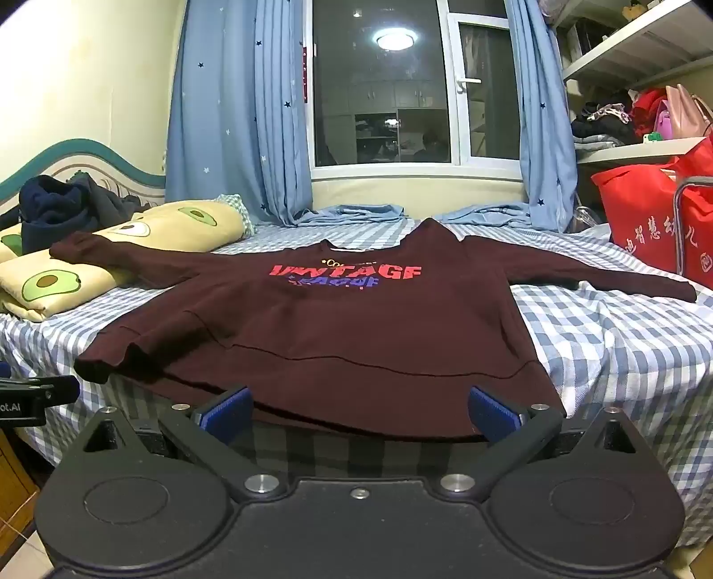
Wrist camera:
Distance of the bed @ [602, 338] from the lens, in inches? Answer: 10.1in.
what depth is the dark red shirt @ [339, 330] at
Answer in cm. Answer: 29.4cm.
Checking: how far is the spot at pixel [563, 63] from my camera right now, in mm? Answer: 1176mm.
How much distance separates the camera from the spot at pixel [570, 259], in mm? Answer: 531mm.
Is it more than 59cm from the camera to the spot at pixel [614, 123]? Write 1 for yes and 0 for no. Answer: 1
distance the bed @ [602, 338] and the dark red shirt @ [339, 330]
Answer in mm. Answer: 253mm.
